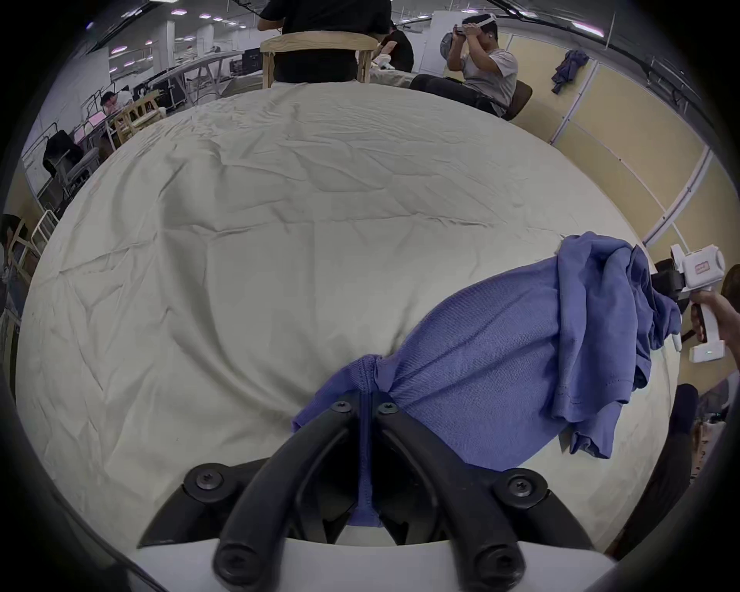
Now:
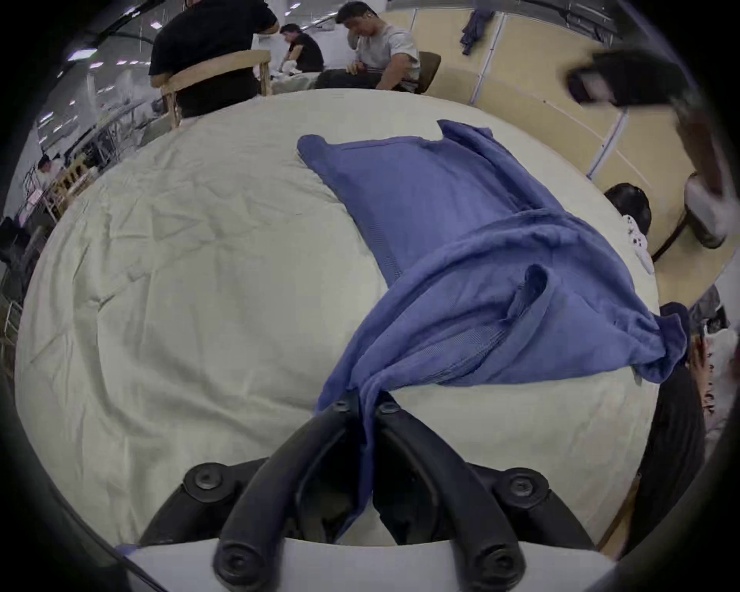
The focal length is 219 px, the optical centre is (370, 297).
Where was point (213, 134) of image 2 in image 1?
[338, 106]
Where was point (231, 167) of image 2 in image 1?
[383, 148]
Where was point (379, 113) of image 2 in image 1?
[493, 141]
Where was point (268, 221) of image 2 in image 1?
[448, 221]
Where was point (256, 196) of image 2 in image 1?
[427, 190]
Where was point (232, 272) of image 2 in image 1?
[427, 256]
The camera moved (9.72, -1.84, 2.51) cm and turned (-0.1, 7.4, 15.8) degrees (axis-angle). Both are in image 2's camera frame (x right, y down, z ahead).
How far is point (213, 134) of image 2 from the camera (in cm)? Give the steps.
Match in image 1: (338, 106)
Lens distortion: too large to triangulate
Depth ≈ 25.5 cm
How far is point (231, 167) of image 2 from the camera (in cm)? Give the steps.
Match in image 1: (383, 148)
Lens distortion: too large to triangulate
Depth ≈ 18.6 cm
